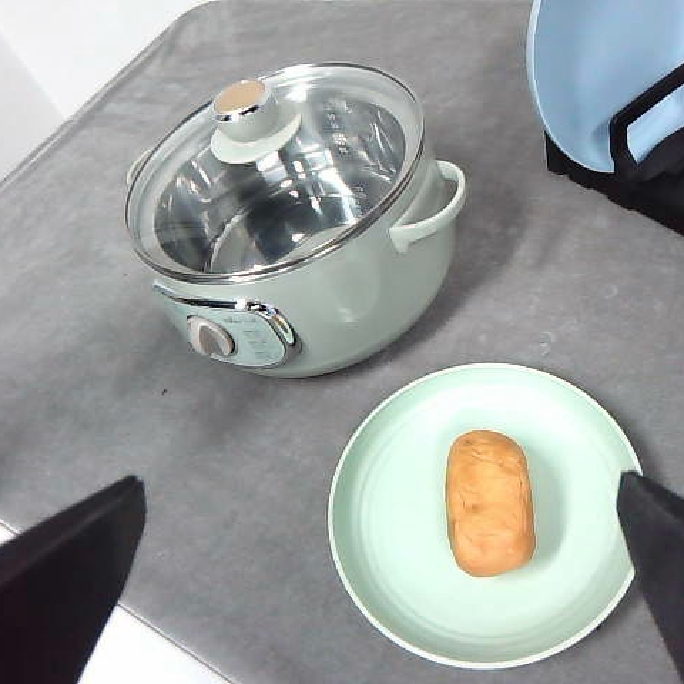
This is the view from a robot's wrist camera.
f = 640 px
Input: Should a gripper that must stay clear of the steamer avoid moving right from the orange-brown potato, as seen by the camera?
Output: No.
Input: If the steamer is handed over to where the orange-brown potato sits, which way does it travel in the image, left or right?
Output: Right.
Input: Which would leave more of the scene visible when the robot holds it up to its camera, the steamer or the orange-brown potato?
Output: The orange-brown potato.
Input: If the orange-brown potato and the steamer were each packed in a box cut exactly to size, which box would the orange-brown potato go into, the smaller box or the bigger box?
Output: The smaller box.
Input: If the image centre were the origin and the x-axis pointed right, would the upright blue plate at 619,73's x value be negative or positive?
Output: Positive.
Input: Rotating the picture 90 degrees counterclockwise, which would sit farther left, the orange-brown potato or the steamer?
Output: The steamer.
